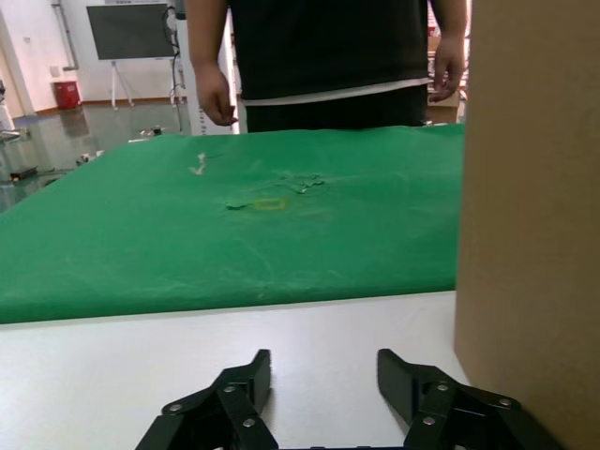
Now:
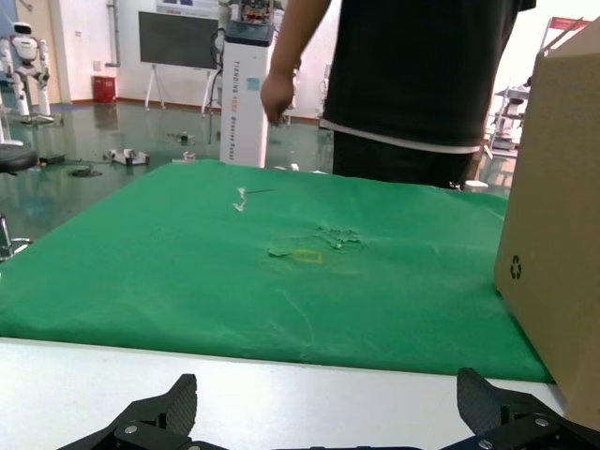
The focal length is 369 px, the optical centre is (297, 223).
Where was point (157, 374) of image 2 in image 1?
[98, 338]
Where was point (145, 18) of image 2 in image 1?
[94, 12]
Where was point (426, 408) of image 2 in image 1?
[396, 326]
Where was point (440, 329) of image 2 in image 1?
[410, 249]
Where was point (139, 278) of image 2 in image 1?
[82, 250]
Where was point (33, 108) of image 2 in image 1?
out of view
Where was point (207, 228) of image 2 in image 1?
[161, 194]
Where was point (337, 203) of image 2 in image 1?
[303, 154]
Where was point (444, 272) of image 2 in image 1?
[415, 197]
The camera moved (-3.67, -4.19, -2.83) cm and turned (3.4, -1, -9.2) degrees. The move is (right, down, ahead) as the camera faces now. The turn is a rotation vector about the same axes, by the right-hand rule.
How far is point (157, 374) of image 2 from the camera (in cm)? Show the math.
Same point in image 1: (98, 338)
Lens distortion: small
With the camera's turn undone = (98, 338) rotated by (-3.4, 1, 9.2) degrees = (85, 328)
Disparity in x = 85 - 157 = -72 px
Pixels from centre = 85 - 297 = -212 px
Depth = (focal length * move right - pixels from centre * move ahead) / disparity = (369 * (-3.67) - (-212) * (-2.83)) / (-72) = (-1354.23 - 599.96) / (-72) = -1954.19 / (-72) = 27.1 cm
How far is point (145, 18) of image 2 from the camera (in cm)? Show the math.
Same point in image 1: (94, 12)
Lens distortion: small
With the camera's turn undone = (94, 12) rotated by (-3.4, 1, 9.2) degrees = (142, 14)
Disparity in y = 14 - 18 = -4 px, too small to triangulate
Estimated depth ≈ 547.9 cm
